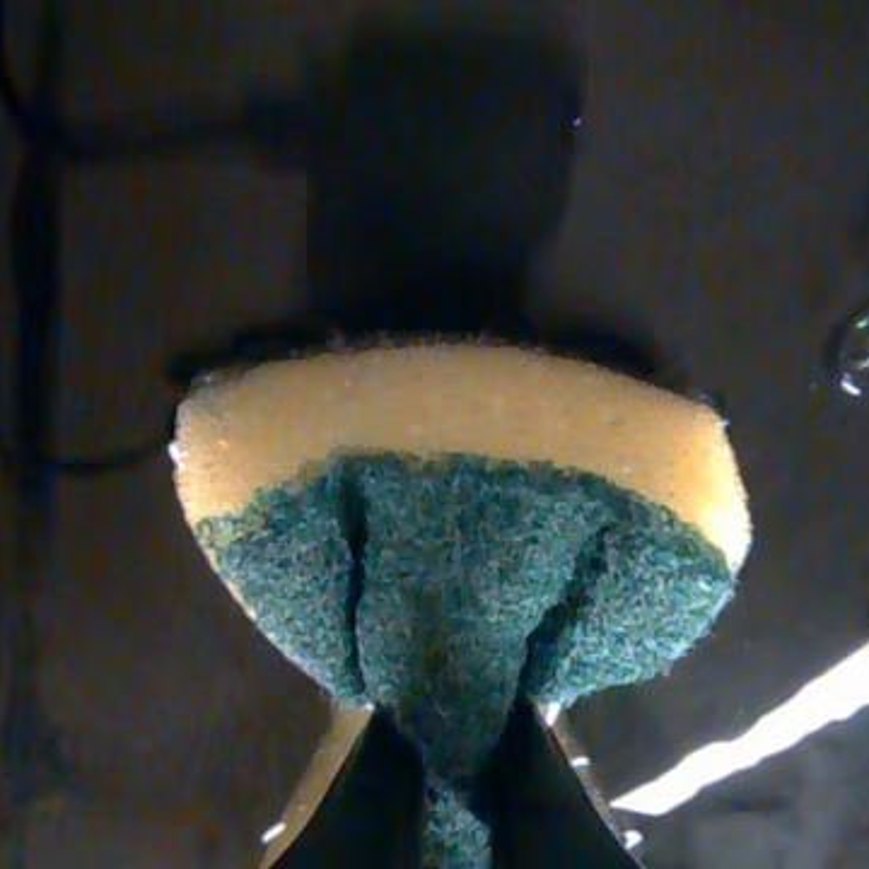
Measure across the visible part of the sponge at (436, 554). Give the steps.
True size ≈ 5.5 cm
Endpoints: (291, 659), (664, 392)
Size in the image = √((664 - 291)² + (659 - 392)²) = 459 px
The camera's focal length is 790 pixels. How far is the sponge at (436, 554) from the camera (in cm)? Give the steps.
Distance from the camera = focal length · true size / size in the image = 790 · 5.5 / 459 = 9.5 cm
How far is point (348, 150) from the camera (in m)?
0.080
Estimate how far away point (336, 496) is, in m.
0.090
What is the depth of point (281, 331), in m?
0.087
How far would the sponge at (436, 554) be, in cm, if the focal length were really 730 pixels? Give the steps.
Distance from the camera = focal length · true size / size in the image = 730 · 5.5 / 459 = 8.7 cm
